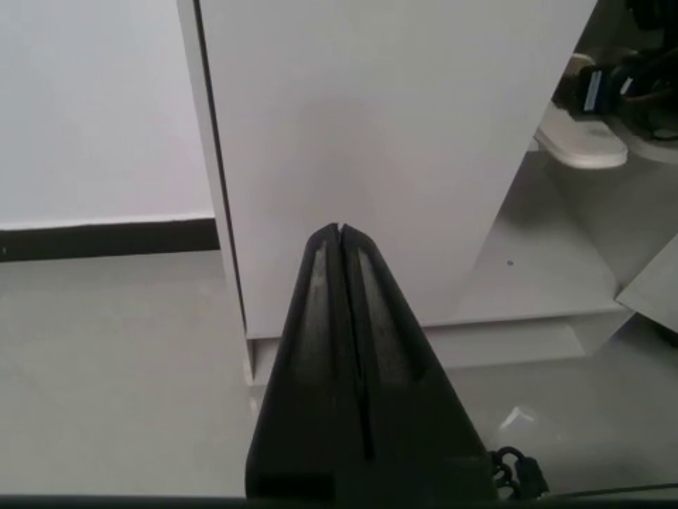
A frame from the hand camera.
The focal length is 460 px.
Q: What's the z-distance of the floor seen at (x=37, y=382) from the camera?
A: ~53.9 cm
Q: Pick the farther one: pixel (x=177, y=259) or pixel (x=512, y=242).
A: pixel (x=177, y=259)
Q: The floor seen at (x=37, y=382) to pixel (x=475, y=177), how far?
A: ~55.7 cm
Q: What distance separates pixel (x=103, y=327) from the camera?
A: ~59.1 cm
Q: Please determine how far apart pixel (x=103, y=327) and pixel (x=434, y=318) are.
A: ~42.7 cm
